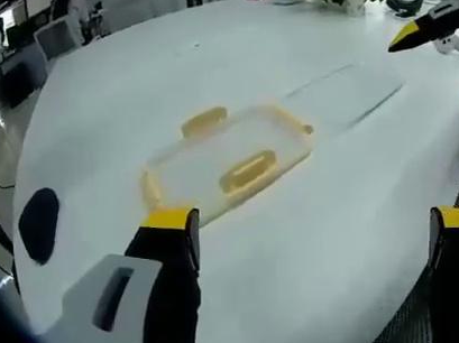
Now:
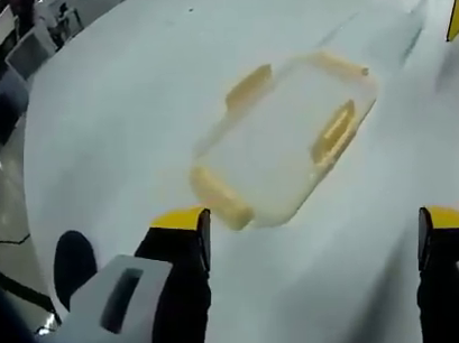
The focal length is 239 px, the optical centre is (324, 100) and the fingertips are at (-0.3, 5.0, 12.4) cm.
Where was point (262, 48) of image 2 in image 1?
[237, 91]
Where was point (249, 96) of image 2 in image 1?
[204, 130]
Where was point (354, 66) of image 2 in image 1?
[299, 123]
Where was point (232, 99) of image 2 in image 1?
[188, 129]
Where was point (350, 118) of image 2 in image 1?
[270, 164]
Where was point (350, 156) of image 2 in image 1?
[267, 195]
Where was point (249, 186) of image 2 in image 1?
[176, 196]
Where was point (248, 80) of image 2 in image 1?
[202, 116]
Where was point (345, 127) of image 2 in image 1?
[261, 170]
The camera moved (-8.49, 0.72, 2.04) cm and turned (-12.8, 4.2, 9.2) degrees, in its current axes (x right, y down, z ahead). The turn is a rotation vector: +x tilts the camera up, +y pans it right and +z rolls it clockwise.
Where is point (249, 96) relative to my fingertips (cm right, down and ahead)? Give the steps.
Match in image 1: (204, 130)
Lens distortion: too large to triangulate
Depth ≈ 22.9 cm
Right of the camera ≈ -7.4 cm
Down from the camera ≈ -0.3 cm
From the fingertips = (right, down, depth) - fingertips = (-7.4, -0.3, 22.9) - (-0.3, 5.0, 12.4) = (-7.1, -5.3, 10.5) cm
If I closed now, would that point be between the fingertips? no
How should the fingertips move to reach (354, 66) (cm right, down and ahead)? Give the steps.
Match in image 1: (299, 123)
Lens distortion: small
Corrected for the turn = (299, 123) rotated by (12.8, -4.2, -9.2) degrees = (281, 75)
Disparity in x = 281 - 354 = -73 px
Pixels from centre = 281 - 324 = -43 px
Depth = (focal length × move right - pixels from centre × move ahead) / disparity = (239 × (-8.49) - (-43) × 2.04) / (-73) = (-2029.11 - (-87.72)) / (-73) = -1941.39 / (-73) = 26.6 cm
Right of the camera = (x - centre x) × depth / focal length = (354 - 324) × 26.6 / 239 = 3.3 cm
Down from the camera = (y - centre y) × depth / focal length = (66 - 100) × 26.6 / 239 = -3.8 cm
From the fingertips = (right, down, depth) - fingertips = (3.3, -3.8, 26.6) - (-0.3, 5.0, 12.4) = (3.6, -8.8, 14.2) cm
If I closed now, would that point be between the fingertips? no
